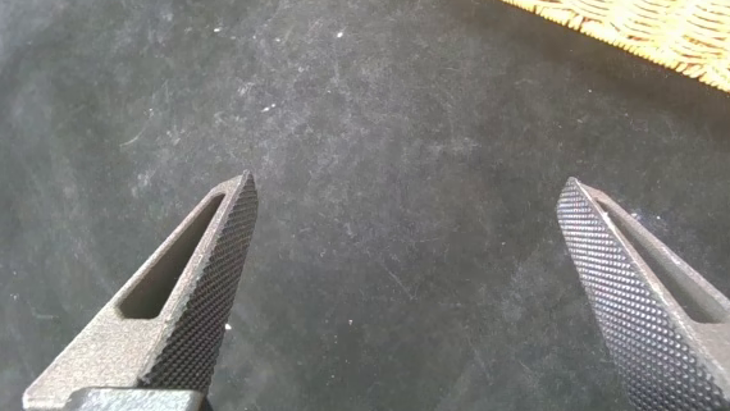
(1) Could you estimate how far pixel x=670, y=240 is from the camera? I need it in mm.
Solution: 195 mm
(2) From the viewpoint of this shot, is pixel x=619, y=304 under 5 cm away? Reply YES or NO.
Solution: NO
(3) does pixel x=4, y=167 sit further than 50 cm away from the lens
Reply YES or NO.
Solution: NO
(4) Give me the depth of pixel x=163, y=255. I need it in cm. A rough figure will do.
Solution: 10 cm
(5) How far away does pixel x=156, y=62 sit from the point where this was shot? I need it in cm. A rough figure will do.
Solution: 36 cm
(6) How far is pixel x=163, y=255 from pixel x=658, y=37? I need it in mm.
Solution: 249 mm
